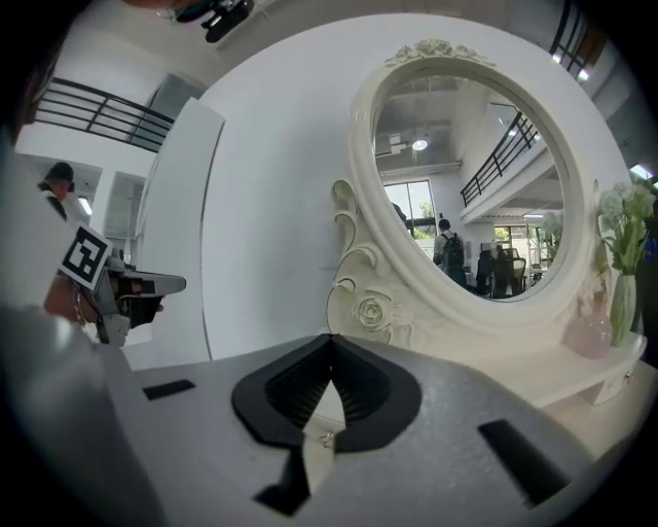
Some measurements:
**Question:** camera to point <338, 257> distance pls
Give it in centimeters. Reply in plain English.
**Answer:** The distance from the camera to point <338, 257> is 32.7 cm.

**Question:** what is the distance from camera to point <235, 329> minus the distance to point <326, 268>
Give it in centimeters. Reply in plain English.
**Answer:** From the camera, point <235, 329> is more distant than point <326, 268> by 12.9 cm.

**Question:** Find the depth of point <232, 260>. Give it in centimeters. Reply in plain English.
**Answer:** From where the picture was taken, point <232, 260> is about 47.5 cm away.

**Question:** Where along the depth axis is point <284, 226>, counting from the camera (centimeters)? Reply in plain English.
**Answer:** From the viewpoint of this photo, point <284, 226> is 38.9 cm away.

**Question:** I'd like the distance from the camera to point <452, 334>. Give it in centimeters. Reply in plain English.
**Answer:** The estimated depth of point <452, 334> from the camera is 19.0 cm.

**Question:** i need the depth for point <217, 315>
Give it in centimeters. Reply in plain English.
**Answer:** The distance between the lens and point <217, 315> is 51.6 cm.

**Question:** Quick check: how far is point <235, 329> from point <338, 257> (centimeters)? Reply in plain English.
**Answer:** A straight line from point <235, 329> to point <338, 257> would be 45.4 cm long.

